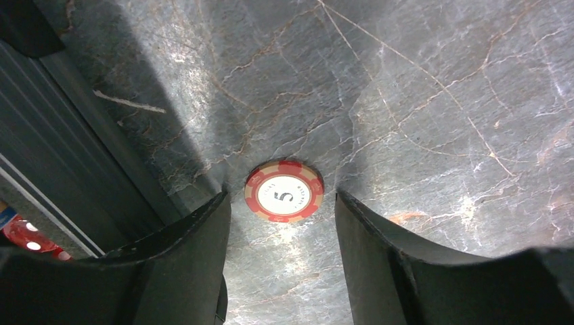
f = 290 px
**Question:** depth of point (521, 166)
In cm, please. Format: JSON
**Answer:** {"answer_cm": 14}

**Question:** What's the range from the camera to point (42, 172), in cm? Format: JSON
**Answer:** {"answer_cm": 8}

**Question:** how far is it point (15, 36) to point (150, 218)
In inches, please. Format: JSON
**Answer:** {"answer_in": 3}

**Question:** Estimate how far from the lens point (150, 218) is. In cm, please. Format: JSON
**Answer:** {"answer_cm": 12}

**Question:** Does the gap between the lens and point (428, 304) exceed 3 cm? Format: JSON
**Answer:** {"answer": true}

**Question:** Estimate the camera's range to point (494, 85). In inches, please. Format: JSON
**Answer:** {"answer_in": 5}

